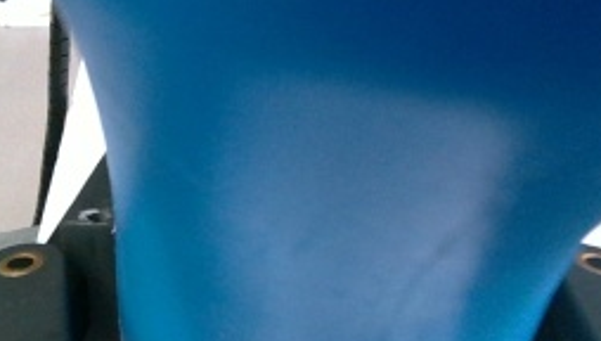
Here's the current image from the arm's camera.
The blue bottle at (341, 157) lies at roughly 5.2 cm from the camera.
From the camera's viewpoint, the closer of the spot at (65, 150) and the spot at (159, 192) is the spot at (159, 192).
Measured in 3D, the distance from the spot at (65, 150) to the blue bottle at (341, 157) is 25.5 cm.
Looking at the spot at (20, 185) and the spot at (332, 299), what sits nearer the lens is the spot at (332, 299).
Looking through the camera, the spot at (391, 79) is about 4.7 cm away.
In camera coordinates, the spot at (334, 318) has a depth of 6.5 cm.
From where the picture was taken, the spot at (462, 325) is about 6.9 cm away.
